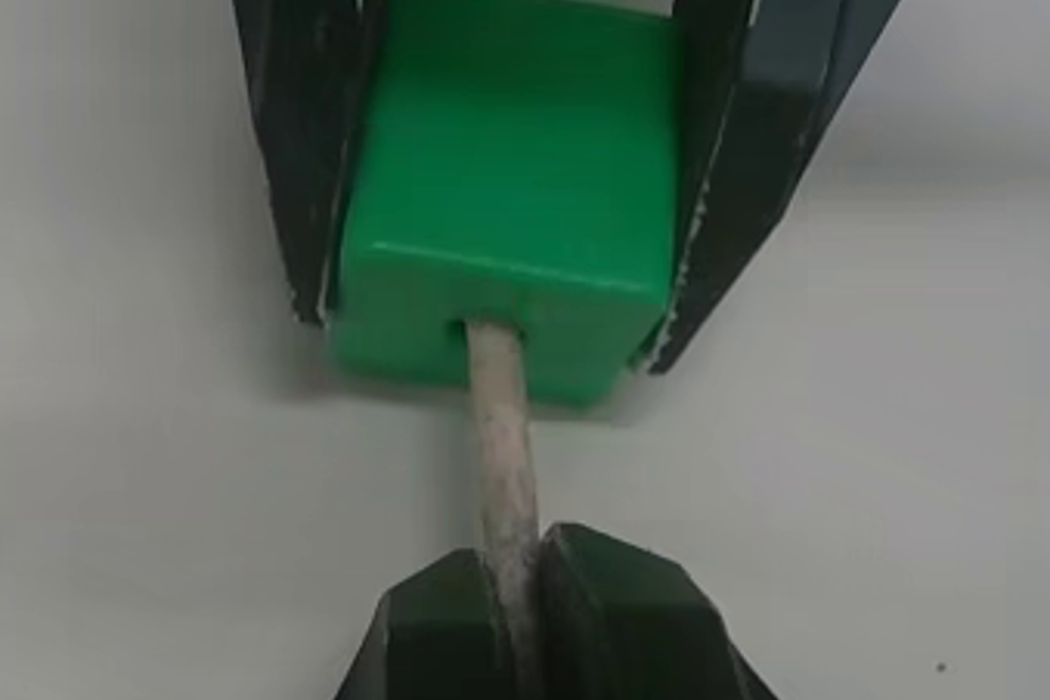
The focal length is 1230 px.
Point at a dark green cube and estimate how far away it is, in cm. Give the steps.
Pixel: (512, 193)
Opposite edges: (358, 167), (673, 220)
Span in pixels = sqrt((673 - 358)**2 + (220 - 167)**2) = 319 px
Actual span ~ 2.8 cm
Distance = focal length * actual span / span in pixels = 1230 * 2.8 / 319 = 10.8 cm
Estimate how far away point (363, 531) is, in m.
0.12
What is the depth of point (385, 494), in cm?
12.0
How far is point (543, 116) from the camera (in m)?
0.11
